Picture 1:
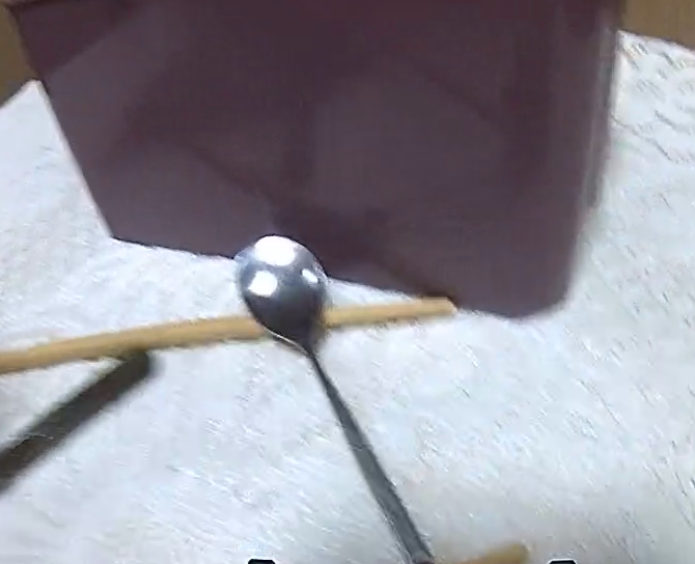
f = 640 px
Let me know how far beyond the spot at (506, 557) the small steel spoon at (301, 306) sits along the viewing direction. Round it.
about 5 centimeters
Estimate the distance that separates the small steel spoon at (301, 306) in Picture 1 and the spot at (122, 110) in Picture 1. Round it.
about 8 centimeters
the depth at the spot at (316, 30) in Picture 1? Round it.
about 14 centimeters
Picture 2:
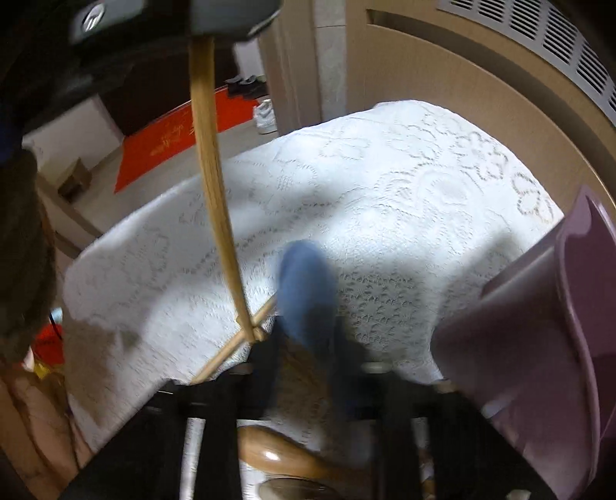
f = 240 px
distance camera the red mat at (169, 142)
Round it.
about 109 centimeters
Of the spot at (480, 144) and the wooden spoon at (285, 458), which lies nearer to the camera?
the wooden spoon at (285, 458)
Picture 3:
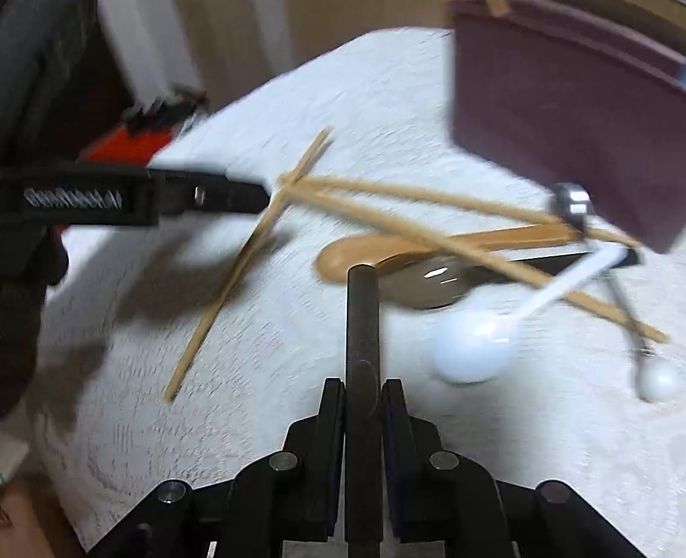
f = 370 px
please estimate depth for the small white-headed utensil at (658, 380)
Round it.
about 13 centimeters
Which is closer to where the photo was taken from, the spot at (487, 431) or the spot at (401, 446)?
the spot at (401, 446)
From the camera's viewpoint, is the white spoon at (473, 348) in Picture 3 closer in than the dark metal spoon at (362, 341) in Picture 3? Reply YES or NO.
NO
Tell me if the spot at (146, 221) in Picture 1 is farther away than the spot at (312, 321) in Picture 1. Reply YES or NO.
YES
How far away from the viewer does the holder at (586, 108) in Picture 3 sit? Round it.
about 15 centimeters
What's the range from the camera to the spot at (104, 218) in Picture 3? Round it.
about 11 centimeters
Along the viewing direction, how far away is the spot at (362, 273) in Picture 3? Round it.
about 15 centimeters
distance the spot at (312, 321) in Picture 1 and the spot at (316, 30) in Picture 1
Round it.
about 8 centimeters
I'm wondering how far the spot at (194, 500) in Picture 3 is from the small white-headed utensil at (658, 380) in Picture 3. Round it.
about 21 centimeters
